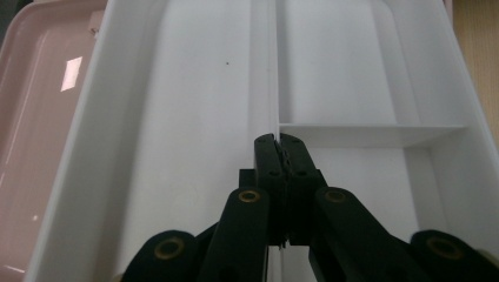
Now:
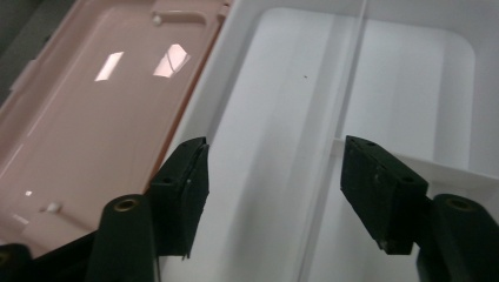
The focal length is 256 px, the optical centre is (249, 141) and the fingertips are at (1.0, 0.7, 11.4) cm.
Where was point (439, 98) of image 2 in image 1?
[381, 58]
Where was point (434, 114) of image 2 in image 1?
[381, 76]
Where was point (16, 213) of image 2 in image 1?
[9, 265]
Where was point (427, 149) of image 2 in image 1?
[388, 113]
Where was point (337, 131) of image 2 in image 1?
[281, 115]
